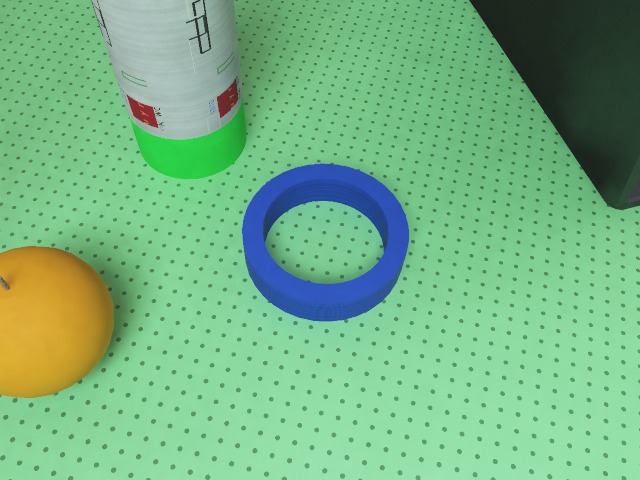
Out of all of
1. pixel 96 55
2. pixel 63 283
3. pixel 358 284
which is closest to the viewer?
pixel 63 283

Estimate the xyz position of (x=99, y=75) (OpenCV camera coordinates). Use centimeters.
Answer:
(-16.8, -12.5, 46.1)

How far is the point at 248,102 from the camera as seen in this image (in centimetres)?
45.1

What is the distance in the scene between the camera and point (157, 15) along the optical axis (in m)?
0.300

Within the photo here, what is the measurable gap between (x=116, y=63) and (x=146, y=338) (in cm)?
15.7

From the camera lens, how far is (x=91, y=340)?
0.978ft

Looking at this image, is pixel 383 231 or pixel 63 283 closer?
pixel 63 283

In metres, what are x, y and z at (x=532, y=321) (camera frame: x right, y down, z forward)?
(0.127, 0.049, 0.362)

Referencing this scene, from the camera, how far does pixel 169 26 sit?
0.307 meters

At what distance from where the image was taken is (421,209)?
404mm

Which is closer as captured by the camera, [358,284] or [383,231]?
[358,284]

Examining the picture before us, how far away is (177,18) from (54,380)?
0.618 ft

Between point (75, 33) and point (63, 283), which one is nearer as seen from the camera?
point (63, 283)

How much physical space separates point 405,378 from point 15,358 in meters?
0.199

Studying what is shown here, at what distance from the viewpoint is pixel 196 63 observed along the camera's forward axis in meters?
0.332

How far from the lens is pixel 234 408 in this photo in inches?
12.90

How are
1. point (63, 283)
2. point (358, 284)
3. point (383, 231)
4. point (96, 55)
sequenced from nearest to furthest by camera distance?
point (63, 283) < point (358, 284) < point (383, 231) < point (96, 55)

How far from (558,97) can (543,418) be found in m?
0.223

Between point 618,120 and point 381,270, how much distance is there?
16.7 cm

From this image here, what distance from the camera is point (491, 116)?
0.452m

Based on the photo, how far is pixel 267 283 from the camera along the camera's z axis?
1.130 feet

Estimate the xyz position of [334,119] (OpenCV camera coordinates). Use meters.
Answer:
(0.011, -0.089, 0.445)

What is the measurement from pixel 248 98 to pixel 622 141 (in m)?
0.256
